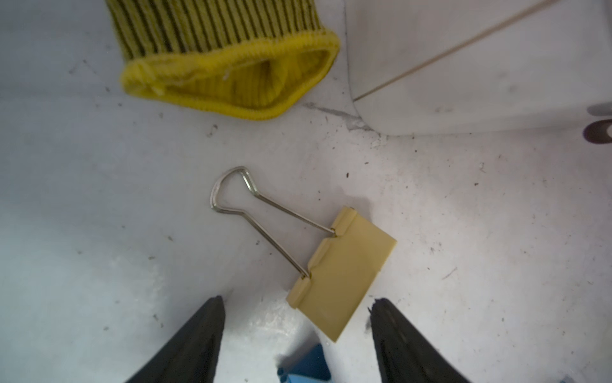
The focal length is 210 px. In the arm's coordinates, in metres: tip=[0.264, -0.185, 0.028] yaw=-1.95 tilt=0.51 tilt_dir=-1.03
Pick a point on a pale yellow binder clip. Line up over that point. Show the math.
Pale yellow binder clip: pixel (328, 291)
Where the gripper would land: (299, 305)
Gap right in the image ≈ 0.014 m
Gap up in the image ≈ 0.006 m
Image right, in the arm's axes = (cos(yaw), sin(yaw)) = (cos(-1.95), sin(-1.95)) = (-0.370, -0.929)
Image up, in the arm's axes = (-sin(yaw), cos(yaw)) = (0.929, -0.370)
Move = gap right × image right + gap up × image up = 0.014 × (-0.370, -0.929) + 0.006 × (0.929, -0.370) = (0.000, -0.015) m
Goal = tip + move = (0.264, -0.185) + (0.000, -0.015) = (0.264, -0.200) m
Distance to move = √(0.000² + (-0.015)²) = 0.015 m
Lined up to begin with (within 0.02 m)? 0.015 < 0.02, so yes
